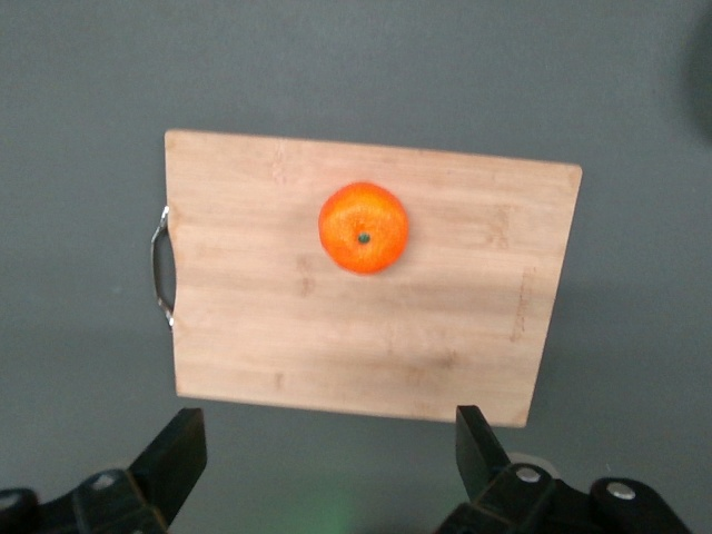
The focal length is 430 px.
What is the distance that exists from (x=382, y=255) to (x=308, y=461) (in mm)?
248

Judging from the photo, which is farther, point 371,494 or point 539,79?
point 371,494

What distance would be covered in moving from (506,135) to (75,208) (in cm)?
36.7

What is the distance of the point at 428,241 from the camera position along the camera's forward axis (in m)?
0.354

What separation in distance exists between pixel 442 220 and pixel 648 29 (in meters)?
0.206

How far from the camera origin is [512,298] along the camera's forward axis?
366mm

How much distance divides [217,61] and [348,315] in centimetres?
22.9

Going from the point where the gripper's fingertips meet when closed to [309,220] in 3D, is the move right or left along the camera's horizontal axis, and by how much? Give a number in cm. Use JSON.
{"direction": "left", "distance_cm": 3.0}

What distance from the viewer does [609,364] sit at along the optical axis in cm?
39.4

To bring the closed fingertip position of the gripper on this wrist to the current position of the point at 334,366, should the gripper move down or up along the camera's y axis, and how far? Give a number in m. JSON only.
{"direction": "down", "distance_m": 0.023}

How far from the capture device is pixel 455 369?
38.7 cm

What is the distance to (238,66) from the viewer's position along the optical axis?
0.334 meters

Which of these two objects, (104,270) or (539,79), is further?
(104,270)

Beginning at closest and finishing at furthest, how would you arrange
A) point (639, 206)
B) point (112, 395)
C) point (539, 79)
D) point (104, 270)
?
point (539, 79), point (639, 206), point (104, 270), point (112, 395)

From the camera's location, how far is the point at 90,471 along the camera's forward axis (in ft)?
1.453

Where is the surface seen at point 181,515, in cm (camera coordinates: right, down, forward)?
(-19.0, 26.1, 45.6)

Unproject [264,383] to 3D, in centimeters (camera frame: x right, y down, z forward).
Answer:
(-8.8, 10.3, 39.8)

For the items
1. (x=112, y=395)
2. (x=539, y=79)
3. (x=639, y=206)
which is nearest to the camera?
(x=539, y=79)

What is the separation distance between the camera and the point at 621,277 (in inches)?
14.61

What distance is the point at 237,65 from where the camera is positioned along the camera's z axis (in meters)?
0.334

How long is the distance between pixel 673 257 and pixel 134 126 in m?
0.465

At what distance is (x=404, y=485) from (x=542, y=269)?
0.842 ft

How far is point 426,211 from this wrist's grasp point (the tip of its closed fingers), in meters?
0.224

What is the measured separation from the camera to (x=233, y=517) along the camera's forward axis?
1.492 feet

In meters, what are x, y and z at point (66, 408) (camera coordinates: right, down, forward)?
(-0.290, 0.136, 0.423)

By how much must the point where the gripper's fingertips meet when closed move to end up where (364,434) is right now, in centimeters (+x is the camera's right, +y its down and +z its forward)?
(1.5, 9.7, 25.7)

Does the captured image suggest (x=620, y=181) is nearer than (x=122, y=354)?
Yes
